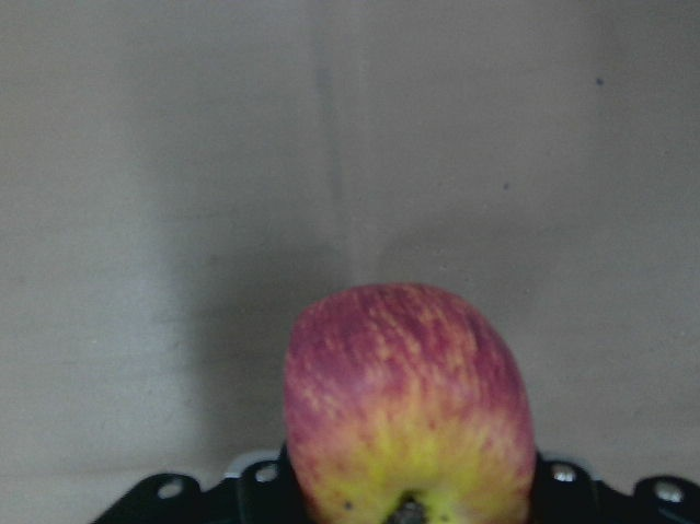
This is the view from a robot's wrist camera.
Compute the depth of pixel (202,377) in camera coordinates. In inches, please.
8.2 inches.
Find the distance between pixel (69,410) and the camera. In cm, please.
21.7 centimeters.
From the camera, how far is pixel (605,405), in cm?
20.0 centimeters.
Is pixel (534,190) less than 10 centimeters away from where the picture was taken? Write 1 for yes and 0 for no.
0
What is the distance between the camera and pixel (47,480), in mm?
224 millimeters.
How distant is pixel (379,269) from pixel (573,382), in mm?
88 millimeters.
